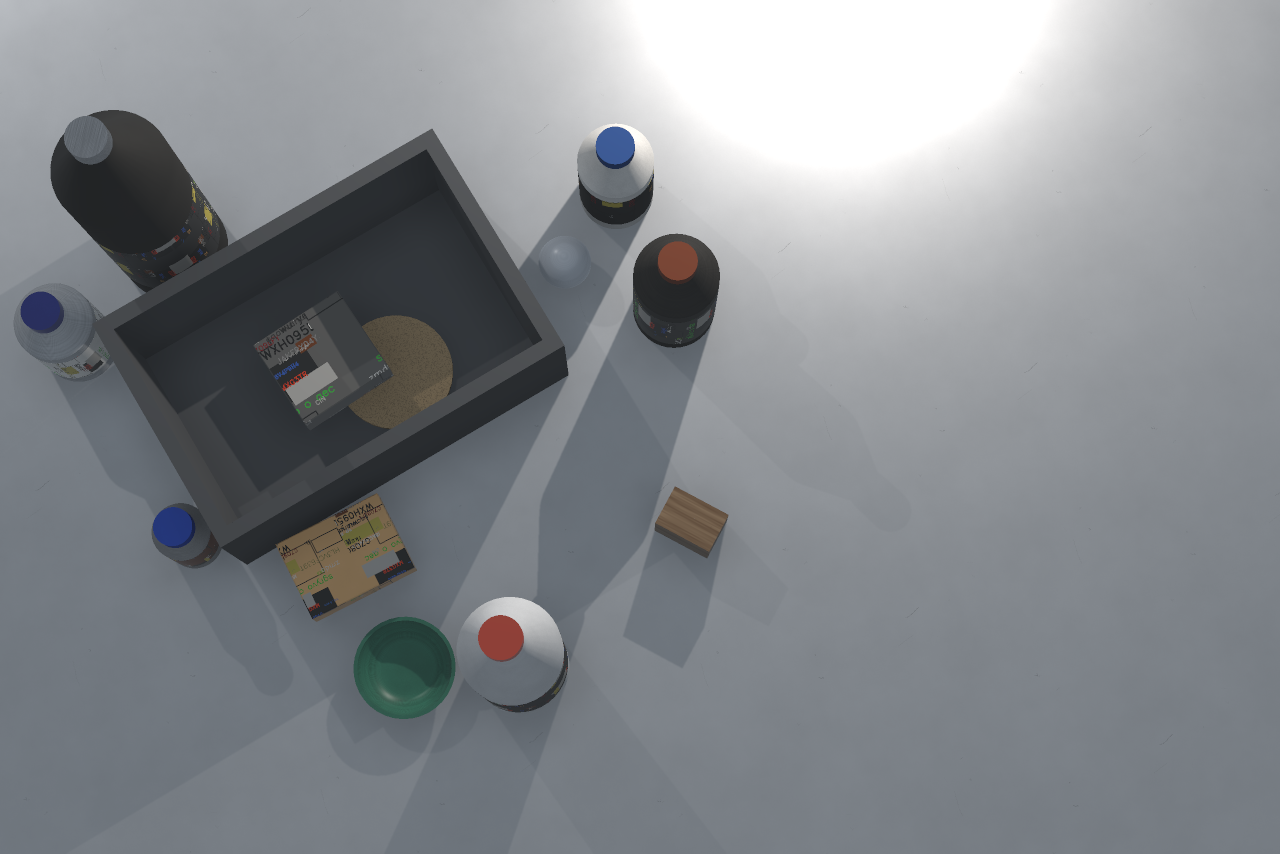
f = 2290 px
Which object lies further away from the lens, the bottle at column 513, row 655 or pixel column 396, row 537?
That would be pixel column 396, row 537.
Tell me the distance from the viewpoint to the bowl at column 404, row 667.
1.8 meters, roughly.
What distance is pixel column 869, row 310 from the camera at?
Depth: 1.9 meters.
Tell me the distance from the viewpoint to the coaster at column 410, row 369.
Approximately 1.9 meters.
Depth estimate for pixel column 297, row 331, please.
1.8 meters, roughly.
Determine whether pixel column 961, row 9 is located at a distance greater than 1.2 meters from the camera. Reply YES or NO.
YES
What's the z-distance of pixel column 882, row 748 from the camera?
1.8 meters or so.
